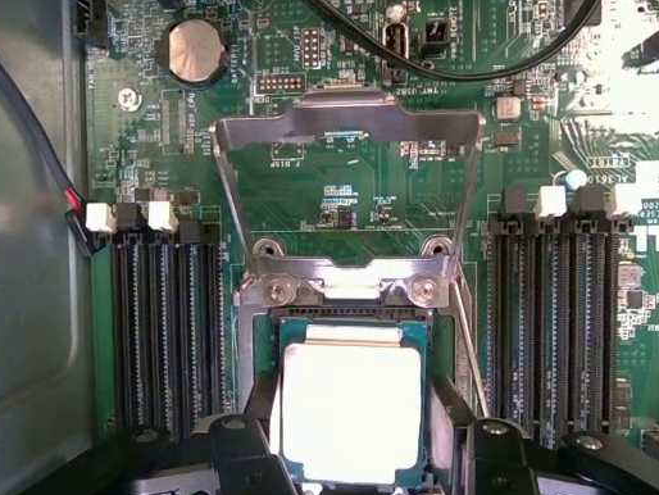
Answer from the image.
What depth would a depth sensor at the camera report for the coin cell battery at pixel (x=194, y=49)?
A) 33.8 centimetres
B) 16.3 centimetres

B)

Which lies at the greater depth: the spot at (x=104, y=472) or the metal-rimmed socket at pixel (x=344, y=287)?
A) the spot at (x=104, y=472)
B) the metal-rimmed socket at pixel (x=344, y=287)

B)

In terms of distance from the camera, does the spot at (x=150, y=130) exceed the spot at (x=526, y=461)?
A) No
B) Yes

B)

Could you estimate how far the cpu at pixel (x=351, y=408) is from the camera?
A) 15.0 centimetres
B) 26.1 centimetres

A)

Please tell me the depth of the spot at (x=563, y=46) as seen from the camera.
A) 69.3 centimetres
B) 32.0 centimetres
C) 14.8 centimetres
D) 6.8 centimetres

C)

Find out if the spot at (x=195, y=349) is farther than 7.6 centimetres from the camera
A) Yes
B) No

A)

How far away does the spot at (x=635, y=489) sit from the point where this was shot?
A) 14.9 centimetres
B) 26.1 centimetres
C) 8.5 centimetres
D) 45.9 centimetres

C)

